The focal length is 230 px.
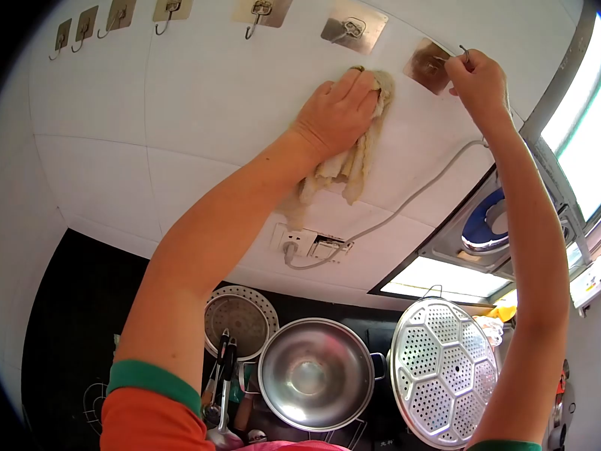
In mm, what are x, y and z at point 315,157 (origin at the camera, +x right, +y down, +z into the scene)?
(16, -79, 263)

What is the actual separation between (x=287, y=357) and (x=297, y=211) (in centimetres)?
40.0

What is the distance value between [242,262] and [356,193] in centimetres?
42.1

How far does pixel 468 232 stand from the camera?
1.564ft

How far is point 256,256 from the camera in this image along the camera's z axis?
24.73 inches

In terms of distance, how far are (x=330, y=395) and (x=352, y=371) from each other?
92mm

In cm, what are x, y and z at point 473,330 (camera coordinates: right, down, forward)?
(57.2, 35.0, 55.4)

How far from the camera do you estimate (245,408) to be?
1.350 ft

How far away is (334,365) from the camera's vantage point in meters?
0.550

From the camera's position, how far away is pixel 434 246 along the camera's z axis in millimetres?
470

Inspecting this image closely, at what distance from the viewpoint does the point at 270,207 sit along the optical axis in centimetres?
24.6

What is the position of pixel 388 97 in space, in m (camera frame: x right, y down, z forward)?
(0.106, -0.163, 0.244)

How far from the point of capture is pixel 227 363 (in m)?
0.478

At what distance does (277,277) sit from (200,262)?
0.481 meters

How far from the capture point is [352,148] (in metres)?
0.306

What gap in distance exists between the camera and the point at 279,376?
500 millimetres
